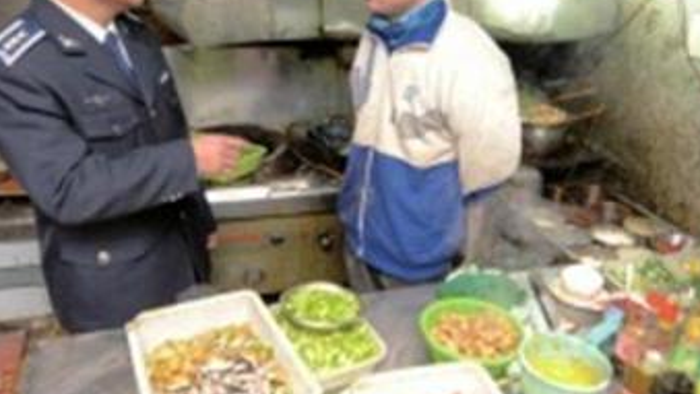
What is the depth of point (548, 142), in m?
3.830
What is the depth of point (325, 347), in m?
1.588
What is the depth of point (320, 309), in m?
1.722
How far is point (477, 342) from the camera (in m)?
1.702
